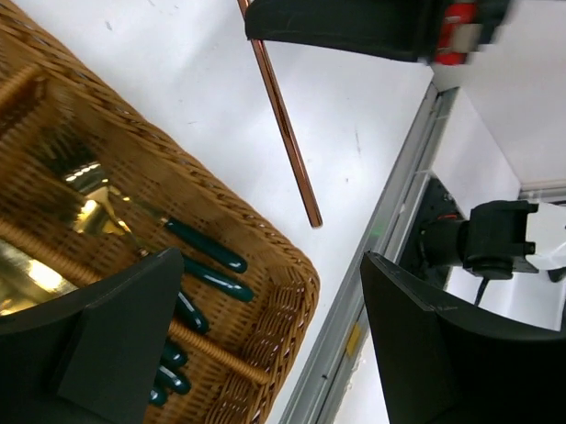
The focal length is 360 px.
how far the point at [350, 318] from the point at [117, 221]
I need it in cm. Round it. 29 cm.
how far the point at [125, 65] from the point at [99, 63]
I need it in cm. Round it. 2 cm.
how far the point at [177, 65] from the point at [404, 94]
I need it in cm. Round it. 35 cm.
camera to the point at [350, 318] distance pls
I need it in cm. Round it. 43 cm.
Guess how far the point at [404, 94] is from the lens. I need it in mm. 533 mm.
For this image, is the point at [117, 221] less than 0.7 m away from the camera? Yep.
